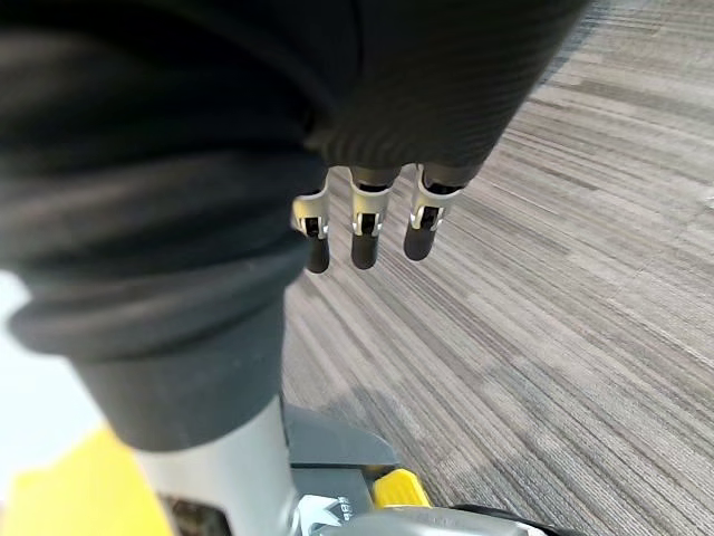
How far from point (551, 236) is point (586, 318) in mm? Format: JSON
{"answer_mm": 155}
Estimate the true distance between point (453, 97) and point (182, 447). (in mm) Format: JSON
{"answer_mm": 81}
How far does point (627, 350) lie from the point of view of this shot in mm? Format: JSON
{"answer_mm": 468}
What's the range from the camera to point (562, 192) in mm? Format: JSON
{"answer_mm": 606}
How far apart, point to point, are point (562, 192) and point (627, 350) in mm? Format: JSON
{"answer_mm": 290}
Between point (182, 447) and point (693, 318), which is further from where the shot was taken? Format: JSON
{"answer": "point (693, 318)"}
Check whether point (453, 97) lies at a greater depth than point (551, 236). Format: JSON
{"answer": false}
